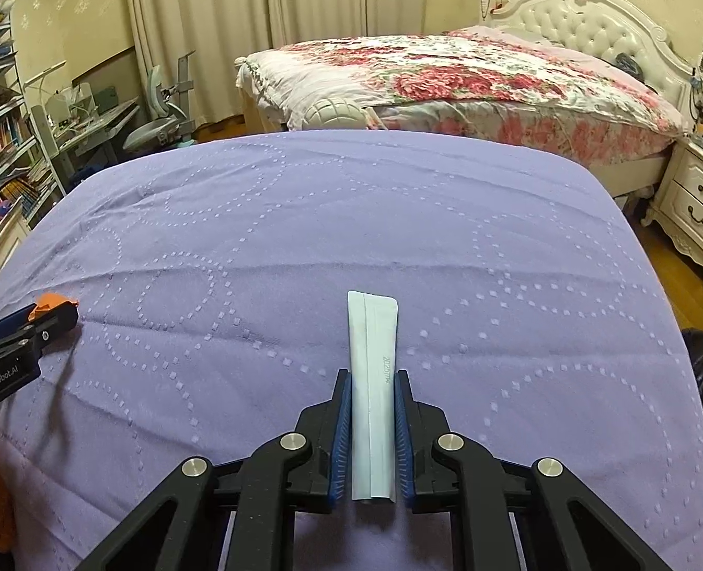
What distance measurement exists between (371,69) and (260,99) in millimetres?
370

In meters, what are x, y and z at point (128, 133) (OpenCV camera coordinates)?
(-1.635, -1.114, 1.734)

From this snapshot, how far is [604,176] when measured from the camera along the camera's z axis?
0.79 metres

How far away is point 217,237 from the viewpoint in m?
0.21

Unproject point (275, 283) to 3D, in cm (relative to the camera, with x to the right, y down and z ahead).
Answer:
(-4.3, -0.2, 17.7)

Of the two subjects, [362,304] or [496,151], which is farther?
[496,151]

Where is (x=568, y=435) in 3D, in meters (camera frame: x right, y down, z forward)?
(0.090, 0.062, 0.101)

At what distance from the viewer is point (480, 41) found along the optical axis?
152.8cm

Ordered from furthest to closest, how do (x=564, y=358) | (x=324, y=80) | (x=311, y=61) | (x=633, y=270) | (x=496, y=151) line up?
(x=311, y=61)
(x=324, y=80)
(x=496, y=151)
(x=633, y=270)
(x=564, y=358)

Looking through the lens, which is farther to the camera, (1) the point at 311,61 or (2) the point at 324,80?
(1) the point at 311,61

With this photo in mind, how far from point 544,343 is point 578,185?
0.634 feet

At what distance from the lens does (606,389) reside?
0.361ft

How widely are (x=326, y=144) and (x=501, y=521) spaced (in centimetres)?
32.2

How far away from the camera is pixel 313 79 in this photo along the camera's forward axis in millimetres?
489

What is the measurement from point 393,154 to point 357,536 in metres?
0.28

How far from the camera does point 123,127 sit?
1640 millimetres

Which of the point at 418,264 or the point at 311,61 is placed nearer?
the point at 418,264

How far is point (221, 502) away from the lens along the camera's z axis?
0.06 meters

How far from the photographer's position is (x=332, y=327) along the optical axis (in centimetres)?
15.3

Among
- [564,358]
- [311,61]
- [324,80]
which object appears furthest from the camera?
[311,61]

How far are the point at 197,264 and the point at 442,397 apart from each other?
17.0 centimetres

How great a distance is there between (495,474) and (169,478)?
0.256 feet

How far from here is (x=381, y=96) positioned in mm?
459
